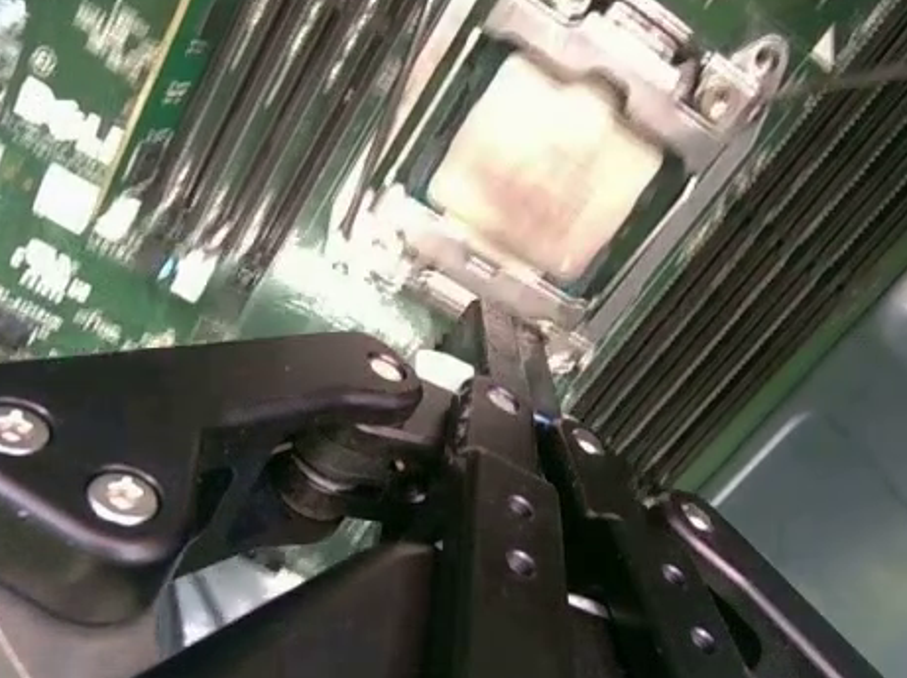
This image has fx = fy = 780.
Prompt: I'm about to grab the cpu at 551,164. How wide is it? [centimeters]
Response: About 4.4 centimeters, judging by the image.

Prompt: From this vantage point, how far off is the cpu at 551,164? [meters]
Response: The depth is 0.180 meters.

